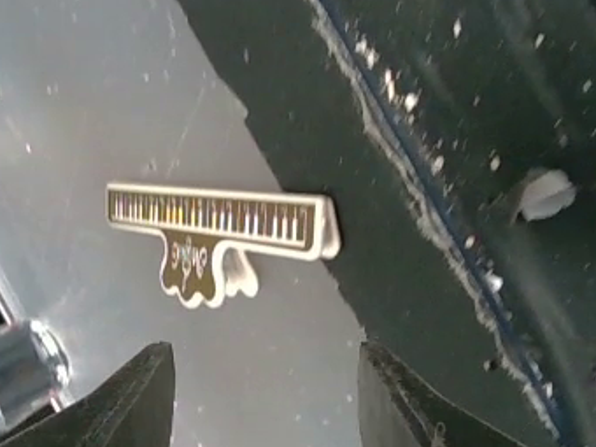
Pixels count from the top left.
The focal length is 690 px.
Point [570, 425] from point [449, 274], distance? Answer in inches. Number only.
2.1
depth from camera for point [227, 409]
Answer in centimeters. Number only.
34.0
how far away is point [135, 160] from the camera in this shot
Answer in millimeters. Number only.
308
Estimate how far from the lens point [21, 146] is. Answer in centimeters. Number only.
40.4
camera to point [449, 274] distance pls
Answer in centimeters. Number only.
19.8
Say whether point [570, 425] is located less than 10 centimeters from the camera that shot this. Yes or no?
no
